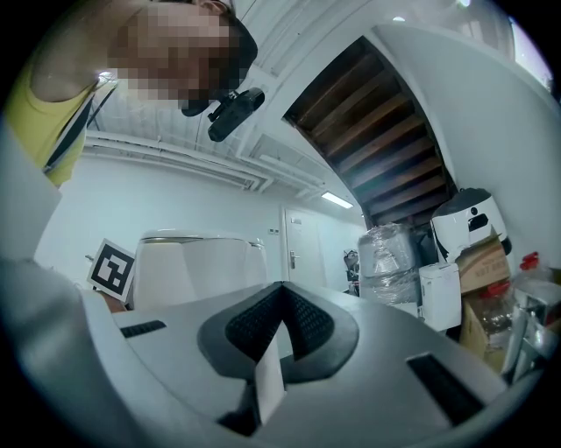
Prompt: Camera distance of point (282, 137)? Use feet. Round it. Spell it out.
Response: five feet

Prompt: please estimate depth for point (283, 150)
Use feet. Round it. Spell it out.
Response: seven feet

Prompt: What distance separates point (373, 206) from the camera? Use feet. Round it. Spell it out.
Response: six feet

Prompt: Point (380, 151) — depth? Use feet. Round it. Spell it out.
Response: four feet

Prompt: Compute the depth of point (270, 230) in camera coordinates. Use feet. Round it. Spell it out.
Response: eight feet

